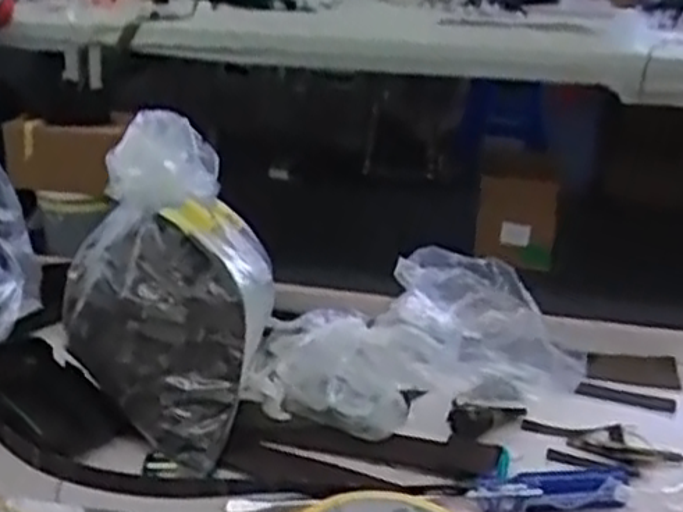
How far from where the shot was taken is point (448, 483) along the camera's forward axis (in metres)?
0.532

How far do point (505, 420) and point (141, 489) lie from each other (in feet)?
0.771

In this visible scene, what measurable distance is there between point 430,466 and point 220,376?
0.141m

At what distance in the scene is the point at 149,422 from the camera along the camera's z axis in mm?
552

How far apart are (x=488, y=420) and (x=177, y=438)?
19.6cm

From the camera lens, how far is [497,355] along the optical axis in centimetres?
62.9

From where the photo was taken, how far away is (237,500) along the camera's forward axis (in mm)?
511

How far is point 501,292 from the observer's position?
0.618m

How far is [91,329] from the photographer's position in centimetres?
55.1

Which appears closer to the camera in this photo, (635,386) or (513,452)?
(513,452)

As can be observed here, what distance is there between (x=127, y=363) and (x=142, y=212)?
102 millimetres

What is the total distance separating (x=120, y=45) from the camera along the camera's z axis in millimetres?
2668

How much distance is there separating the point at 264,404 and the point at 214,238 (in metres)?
0.113

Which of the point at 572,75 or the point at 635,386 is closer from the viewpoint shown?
the point at 635,386

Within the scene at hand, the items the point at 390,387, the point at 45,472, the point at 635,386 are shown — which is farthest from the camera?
the point at 635,386

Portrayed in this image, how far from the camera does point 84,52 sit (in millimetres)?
2758

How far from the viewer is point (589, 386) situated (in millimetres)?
662

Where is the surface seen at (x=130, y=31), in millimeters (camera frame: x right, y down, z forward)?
(-631, -670, 2693)

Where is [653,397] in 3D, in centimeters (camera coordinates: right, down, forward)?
(22.5, 10.2, 65.8)

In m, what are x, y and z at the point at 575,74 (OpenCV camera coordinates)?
(0.700, -0.544, 2.731)

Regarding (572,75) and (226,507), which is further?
(572,75)

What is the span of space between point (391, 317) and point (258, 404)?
10.8cm

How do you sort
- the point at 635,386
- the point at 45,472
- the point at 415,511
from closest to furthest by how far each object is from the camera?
1. the point at 415,511
2. the point at 45,472
3. the point at 635,386
